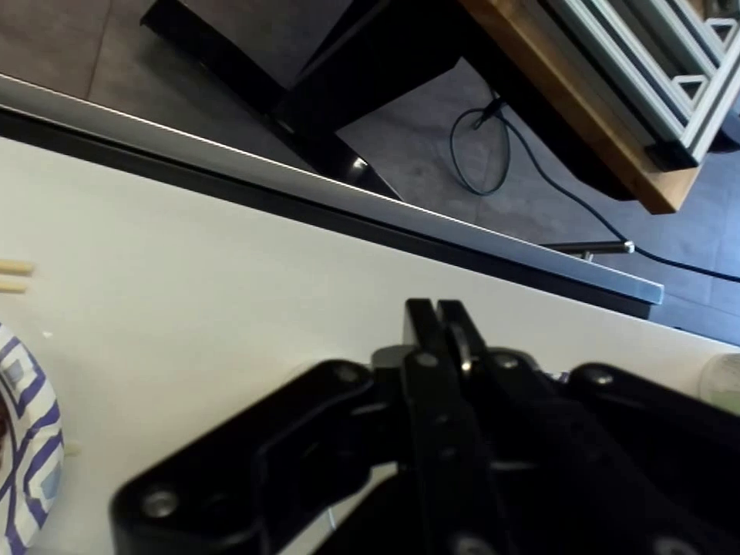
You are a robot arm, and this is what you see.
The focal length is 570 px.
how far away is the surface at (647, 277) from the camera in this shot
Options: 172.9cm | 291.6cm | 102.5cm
172.9cm
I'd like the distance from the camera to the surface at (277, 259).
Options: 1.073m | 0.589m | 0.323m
0.323m
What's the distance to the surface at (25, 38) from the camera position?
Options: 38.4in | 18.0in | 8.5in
38.4in
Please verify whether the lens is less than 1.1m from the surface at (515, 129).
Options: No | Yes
No
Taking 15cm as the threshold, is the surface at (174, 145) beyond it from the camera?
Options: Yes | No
Yes
